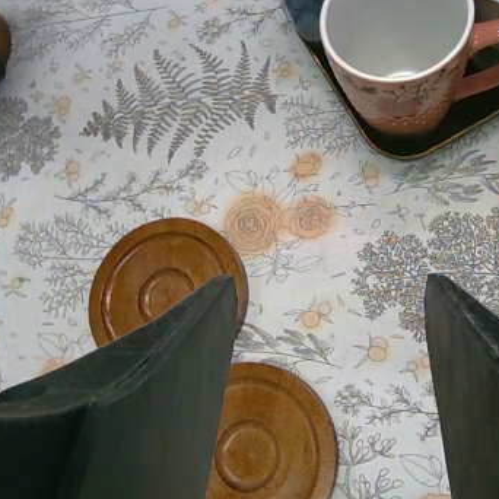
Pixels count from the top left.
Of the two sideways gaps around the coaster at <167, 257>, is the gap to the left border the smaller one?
yes

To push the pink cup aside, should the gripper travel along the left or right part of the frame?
right

